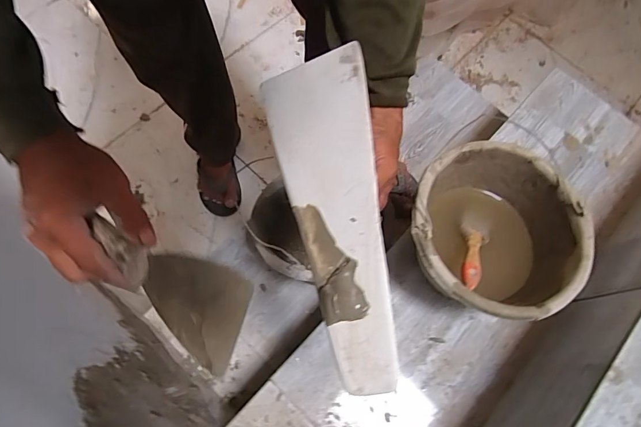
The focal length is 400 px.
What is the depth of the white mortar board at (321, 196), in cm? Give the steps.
Edges: (310, 60), (357, 396)
Real size ≈ 28.8 cm
Apparent size = √((357 − 310)² + (396 − 60)²) = 339 px
Distance from the camera = focal length × real size ÷ apparent size = 400 × 28.8 ÷ 339 = 34.0 cm
